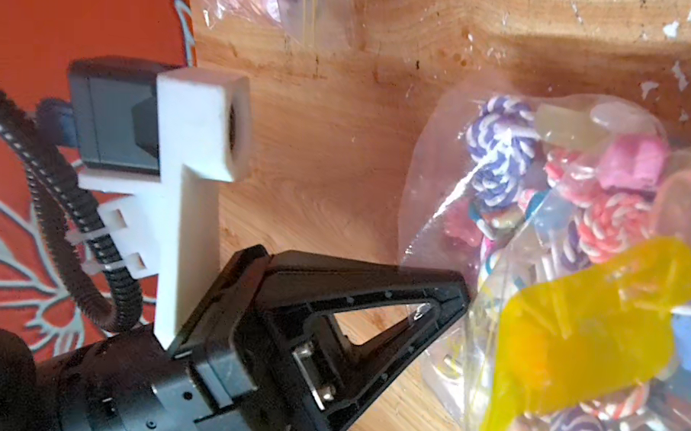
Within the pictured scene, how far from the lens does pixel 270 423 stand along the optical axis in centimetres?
19.8

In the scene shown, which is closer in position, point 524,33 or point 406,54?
point 524,33

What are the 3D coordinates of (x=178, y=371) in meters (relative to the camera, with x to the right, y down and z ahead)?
(-0.054, 0.051, 0.190)

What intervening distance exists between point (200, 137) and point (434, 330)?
107 millimetres

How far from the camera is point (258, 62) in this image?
455 millimetres

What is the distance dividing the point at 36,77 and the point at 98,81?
0.460m

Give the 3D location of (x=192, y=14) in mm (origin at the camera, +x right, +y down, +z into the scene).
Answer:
(-136, -176, 583)

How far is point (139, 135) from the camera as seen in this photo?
195 mm

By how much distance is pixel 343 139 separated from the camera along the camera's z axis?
1.159 ft

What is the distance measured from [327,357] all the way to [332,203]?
0.174 m

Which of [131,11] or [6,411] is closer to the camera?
[6,411]

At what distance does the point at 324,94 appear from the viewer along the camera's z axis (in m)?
0.367

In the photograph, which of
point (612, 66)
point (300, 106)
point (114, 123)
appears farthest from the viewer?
point (300, 106)

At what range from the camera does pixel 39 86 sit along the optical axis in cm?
60.3

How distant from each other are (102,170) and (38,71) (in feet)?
1.506

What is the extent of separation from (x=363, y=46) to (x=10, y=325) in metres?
0.509

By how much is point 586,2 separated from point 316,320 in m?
0.151

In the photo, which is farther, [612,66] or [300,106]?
[300,106]

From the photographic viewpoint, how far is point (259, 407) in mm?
195

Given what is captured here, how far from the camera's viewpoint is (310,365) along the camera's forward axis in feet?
0.687

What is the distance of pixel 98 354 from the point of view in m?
0.233

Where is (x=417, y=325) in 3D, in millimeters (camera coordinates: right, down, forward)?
(31, 43, 214)

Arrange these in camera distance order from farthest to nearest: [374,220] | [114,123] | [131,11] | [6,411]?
[131,11] → [374,220] → [6,411] → [114,123]
